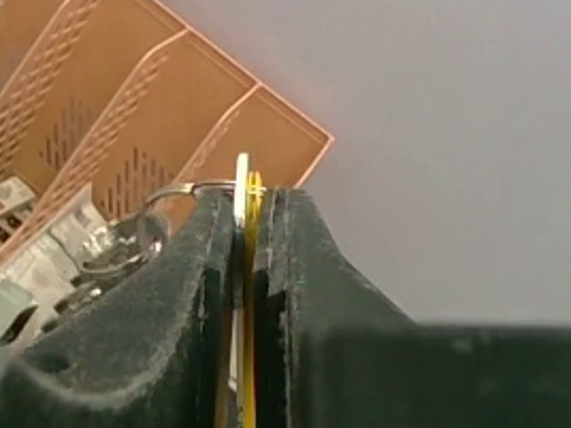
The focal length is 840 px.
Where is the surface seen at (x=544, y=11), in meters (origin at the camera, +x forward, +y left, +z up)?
(0.649, -0.206, 0.161)

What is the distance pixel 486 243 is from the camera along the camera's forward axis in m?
0.745

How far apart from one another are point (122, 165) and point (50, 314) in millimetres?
154

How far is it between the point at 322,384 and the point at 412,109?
2.279 feet

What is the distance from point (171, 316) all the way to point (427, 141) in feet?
2.150

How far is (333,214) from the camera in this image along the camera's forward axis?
0.788 meters

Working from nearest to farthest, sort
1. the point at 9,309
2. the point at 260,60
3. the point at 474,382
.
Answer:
the point at 474,382 < the point at 9,309 < the point at 260,60

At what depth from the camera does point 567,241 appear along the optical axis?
716 millimetres

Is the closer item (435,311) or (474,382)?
(474,382)

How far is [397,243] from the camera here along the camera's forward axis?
0.775 m

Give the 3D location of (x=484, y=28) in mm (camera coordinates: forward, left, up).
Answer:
(671, -163, 152)

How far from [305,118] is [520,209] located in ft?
0.660

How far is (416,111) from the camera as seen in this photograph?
0.721m

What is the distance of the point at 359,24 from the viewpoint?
27.89 inches

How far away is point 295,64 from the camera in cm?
74.4

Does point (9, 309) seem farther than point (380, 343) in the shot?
Yes

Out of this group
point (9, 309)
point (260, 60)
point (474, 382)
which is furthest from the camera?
point (260, 60)

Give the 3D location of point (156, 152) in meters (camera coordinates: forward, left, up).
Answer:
(0.792, 0.121, 0.059)

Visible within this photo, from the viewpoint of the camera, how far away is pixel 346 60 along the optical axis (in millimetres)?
725

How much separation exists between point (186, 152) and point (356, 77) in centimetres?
17.5

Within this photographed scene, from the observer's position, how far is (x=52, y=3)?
2.462 ft

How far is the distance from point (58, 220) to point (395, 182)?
1.025ft
